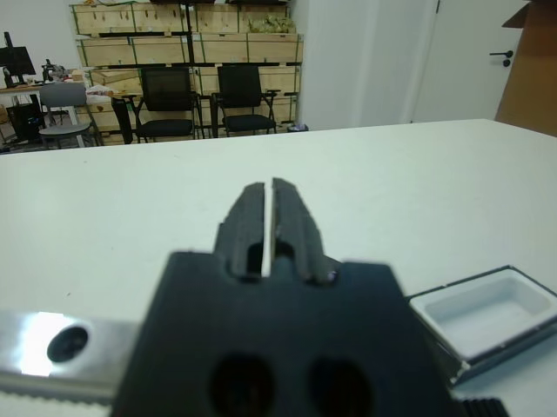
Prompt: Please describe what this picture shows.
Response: The picture shows a dark gripper above a large white table with a shallow dark-rimmed tray at the right, while chairs, stacked wooden crates and a door appear in the background.

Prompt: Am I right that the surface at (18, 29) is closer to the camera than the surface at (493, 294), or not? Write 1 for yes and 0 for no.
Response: 0

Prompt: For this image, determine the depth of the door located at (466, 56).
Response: It's 215 cm away.

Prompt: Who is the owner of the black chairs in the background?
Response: The photo does not show who owns the black chairs, so this cannot be determined.

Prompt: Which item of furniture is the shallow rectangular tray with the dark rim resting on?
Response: The tray is resting on the large white table.

